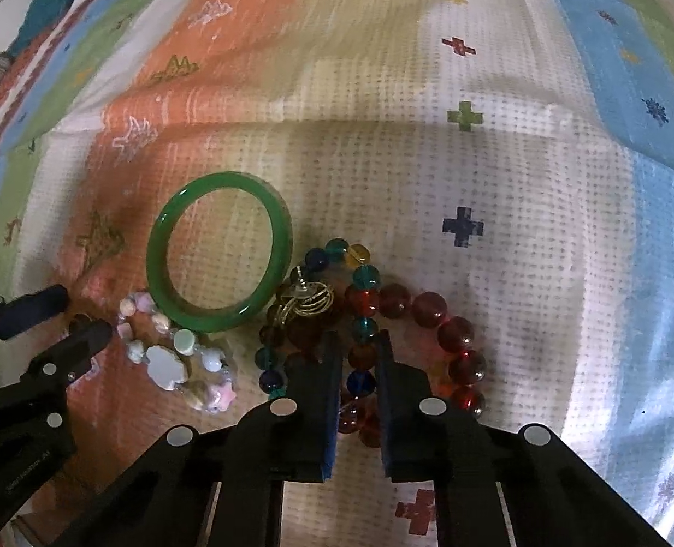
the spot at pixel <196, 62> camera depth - 179 millimetres.
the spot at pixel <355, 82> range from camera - 149 millimetres.
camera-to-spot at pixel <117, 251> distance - 152 millimetres.
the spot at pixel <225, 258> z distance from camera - 141 millimetres.
